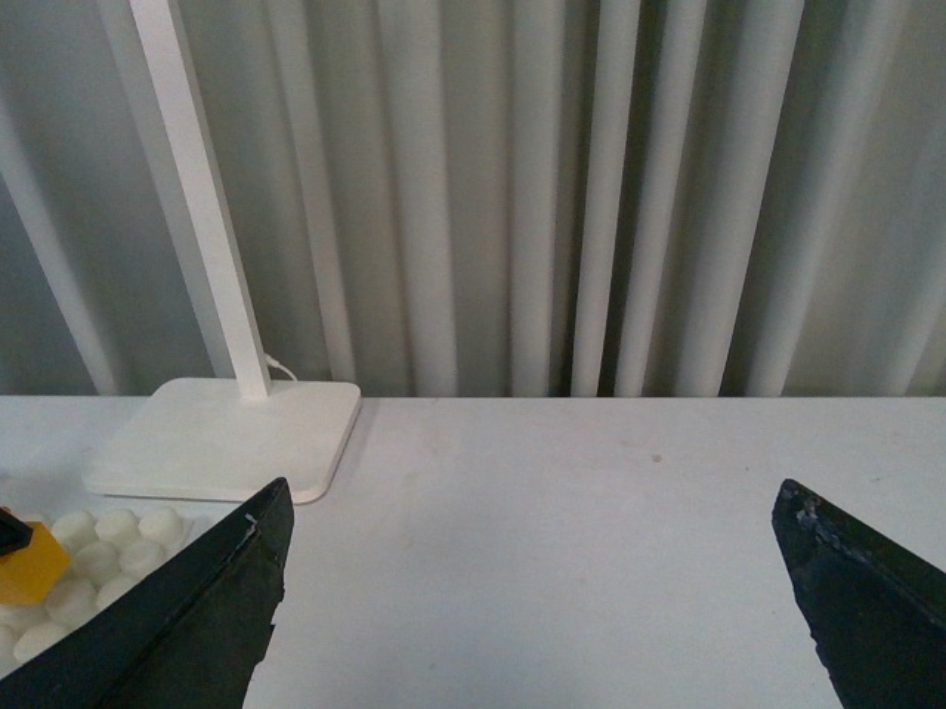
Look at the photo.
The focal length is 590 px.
Question: where's the yellow block from the tool tip, lateral vertical and depth
(A) 26.8 cm to the right, then 20.7 cm up, then 15.8 cm forward (B) 26.8 cm to the left, then 20.7 cm up, then 15.8 cm forward (C) 26.8 cm to the right, then 20.7 cm down, then 15.8 cm forward (D) 26.8 cm to the left, then 20.7 cm down, then 15.8 cm forward
Answer: D

